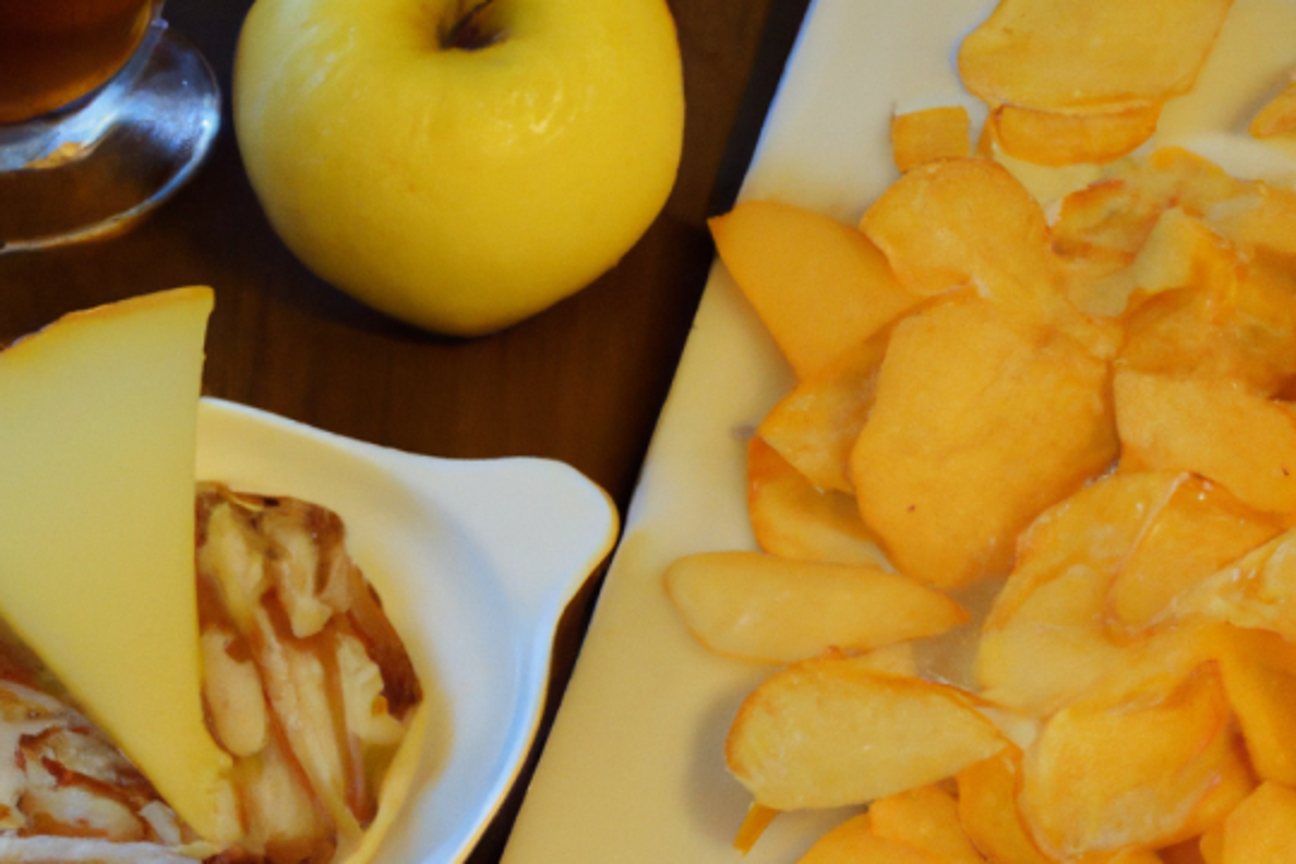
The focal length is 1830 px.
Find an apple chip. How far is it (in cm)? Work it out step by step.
Pixel: (800, 606)
Edges: (668, 594), (966, 618)
Size in the image = √((966 - 668)² + (618 - 594)²) = 299 px
Real size ≈ 5.0 cm
Depth = focal length · real size / size in the image = 1830 · 5.0 / 299 = 30.6 cm
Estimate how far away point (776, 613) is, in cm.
30.6
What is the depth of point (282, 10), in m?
0.298
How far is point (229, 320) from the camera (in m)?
0.326
